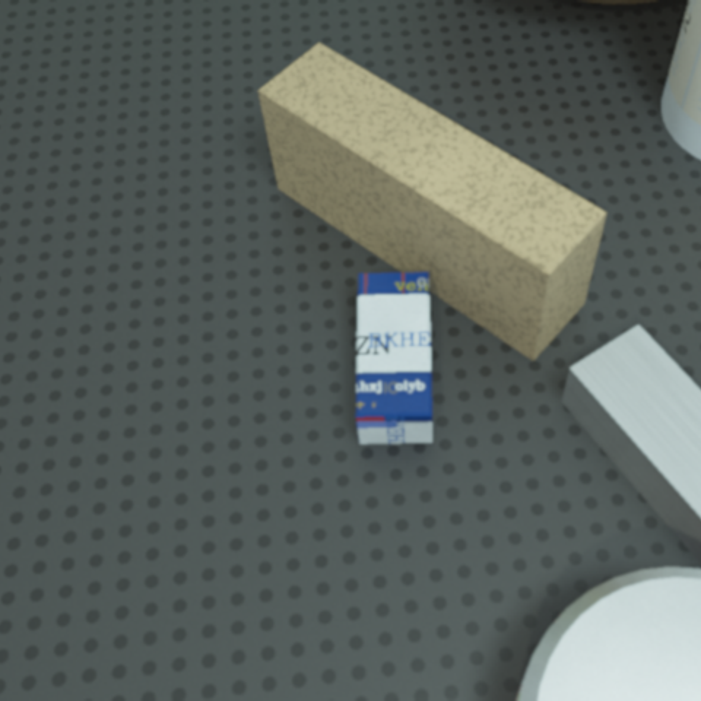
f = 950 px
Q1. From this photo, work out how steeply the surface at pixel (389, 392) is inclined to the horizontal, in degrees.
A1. 0

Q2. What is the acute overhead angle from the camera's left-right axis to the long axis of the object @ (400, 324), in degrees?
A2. 89

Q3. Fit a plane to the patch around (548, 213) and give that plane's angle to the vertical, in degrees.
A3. 90

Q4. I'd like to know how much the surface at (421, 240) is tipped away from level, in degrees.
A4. 90

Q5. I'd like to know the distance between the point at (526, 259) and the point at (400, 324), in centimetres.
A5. 5

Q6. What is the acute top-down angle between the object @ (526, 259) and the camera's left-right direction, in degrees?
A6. 42

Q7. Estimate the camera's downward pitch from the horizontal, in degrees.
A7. 59

